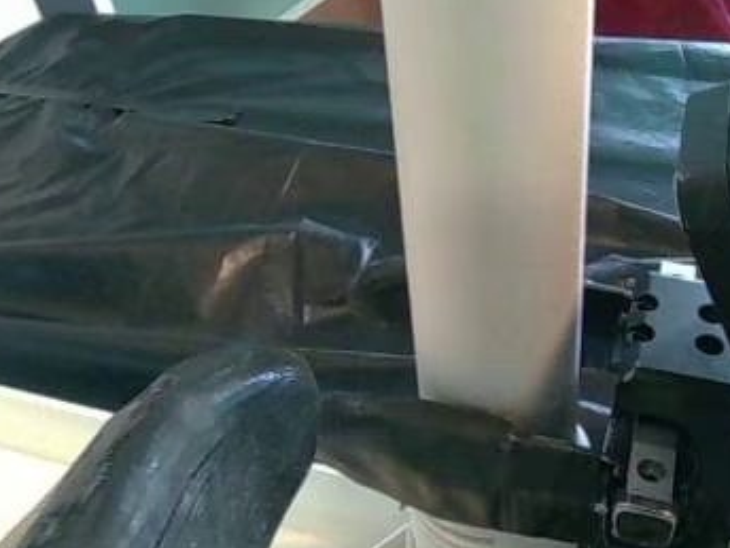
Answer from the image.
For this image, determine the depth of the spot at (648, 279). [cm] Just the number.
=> 20.7
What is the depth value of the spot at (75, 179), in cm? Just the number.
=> 60.5
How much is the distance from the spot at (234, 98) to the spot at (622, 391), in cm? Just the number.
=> 52.7
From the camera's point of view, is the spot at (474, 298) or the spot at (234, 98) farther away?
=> spot at (234, 98)
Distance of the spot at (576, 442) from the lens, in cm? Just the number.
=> 20.9
